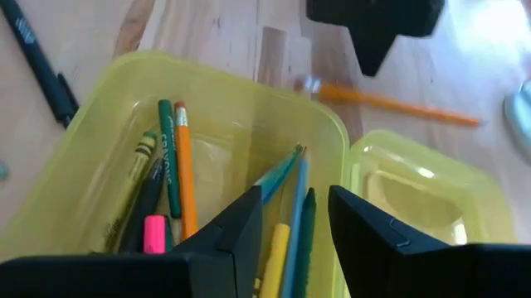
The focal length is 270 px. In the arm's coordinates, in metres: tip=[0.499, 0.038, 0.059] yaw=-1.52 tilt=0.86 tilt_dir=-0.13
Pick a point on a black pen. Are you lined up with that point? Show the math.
Black pen: at (56, 90)
Where the gripper would land if it went straight down: (268, 223)
Offset right in the picture ~ -0.131 m
Offset up in the picture ~ 0.069 m
Picture right, in the arm's axes = (cos(yaw), sin(yaw)) = (cos(-1.52), sin(-1.52)) = (0.051, -0.999)
Picture up, in the arm's axes = (-sin(yaw), cos(yaw)) = (0.999, 0.051)
Move = offset right * picture right + offset up * picture up = -0.131 * (0.051, -0.999) + 0.069 * (0.999, 0.051) = (0.062, 0.134) m
Target = tip + move = (0.499, 0.038) + (0.062, 0.134) = (0.561, 0.172) m
Length of the move = sqrt(0.062**2 + 0.134**2) = 0.148 m
Lined up (within 0.02 m)? 0.148 >= 0.02, so no
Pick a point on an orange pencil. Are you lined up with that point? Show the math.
Orange pencil: at (330, 92)
Where the gripper would land if it went straight down: (268, 223)
Offset right in the picture ~ 0.051 m
Offset up in the picture ~ 0.109 m
Picture right, in the arm's axes = (cos(yaw), sin(yaw)) = (cos(-1.52), sin(-1.52)) = (0.051, -0.999)
Picture up, in the arm's axes = (-sin(yaw), cos(yaw)) = (0.999, 0.051)
Move = offset right * picture right + offset up * picture up = 0.051 * (0.051, -0.999) + 0.109 * (0.999, 0.051) = (0.111, -0.045) m
Target = tip + move = (0.499, 0.038) + (0.111, -0.045) = (0.610, -0.007) m
Length of the move = sqrt(0.111**2 + (-0.045)**2) = 0.120 m
Lined up (within 0.02 m)? 0.120 >= 0.02, so no
